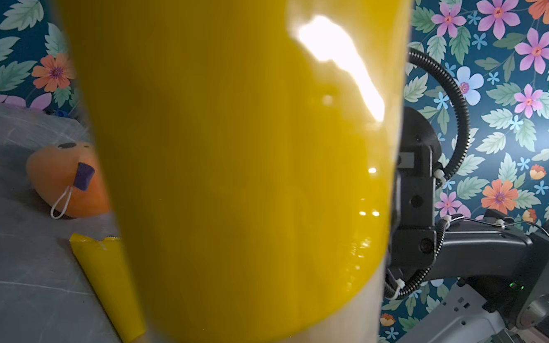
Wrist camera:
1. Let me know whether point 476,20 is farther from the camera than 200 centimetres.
no
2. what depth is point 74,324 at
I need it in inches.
12.3 inches
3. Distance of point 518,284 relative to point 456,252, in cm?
12.8 centimetres
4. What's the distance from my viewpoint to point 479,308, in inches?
13.1 inches
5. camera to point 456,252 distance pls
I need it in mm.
279 millimetres
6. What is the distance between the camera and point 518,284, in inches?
12.4 inches
